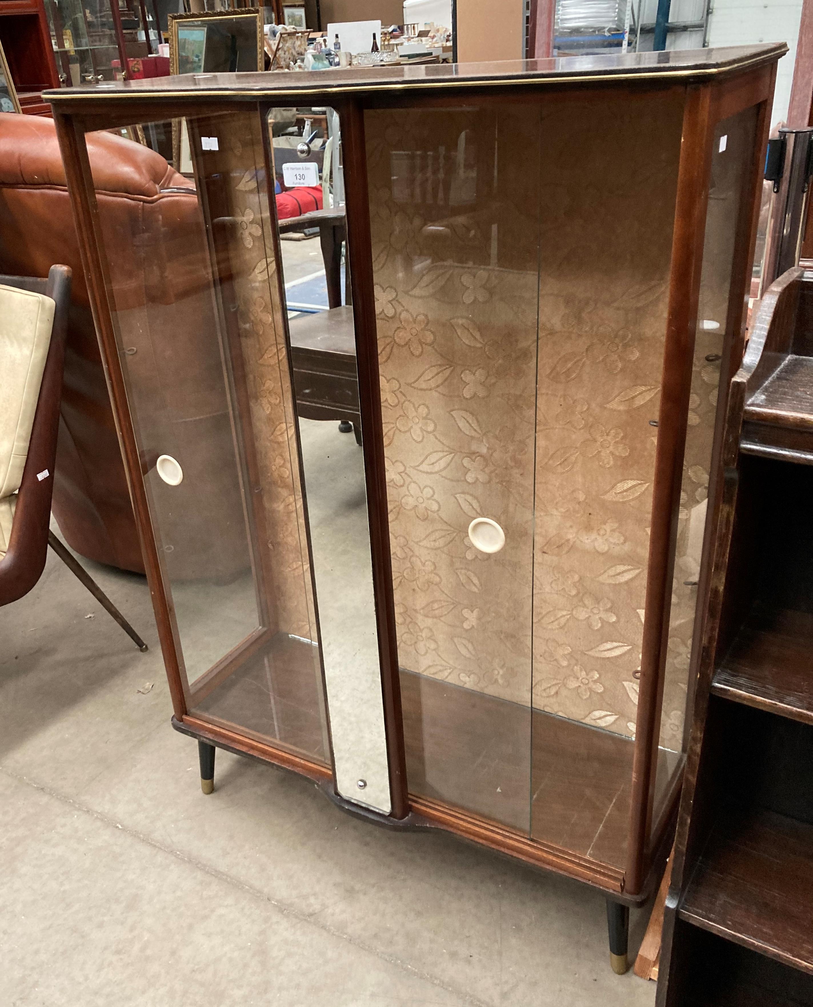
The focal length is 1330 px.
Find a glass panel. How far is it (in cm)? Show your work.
Location: (522, 443)
Edges: (522, 111), (522, 830)
Span in the image = 830 - 111 = 719 px
Real span ≈ 97.4 cm
Distance from the camera = focal length · real span / span in the image = 1330 · 97.4 / 719 = 180.2 cm
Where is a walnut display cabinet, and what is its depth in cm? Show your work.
Location: (471, 433)
Edges: (408, 74), (619, 969)
Span in the image = √((619 - 408)² + (969 - 74)²) = 920 px
Real span ≈ 124.1 cm
Distance from the camera = focal length · real span / span in the image = 1330 · 124.1 / 920 = 179.4 cm
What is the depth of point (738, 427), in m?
1.389
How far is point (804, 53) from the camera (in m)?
1.758
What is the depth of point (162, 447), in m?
1.936
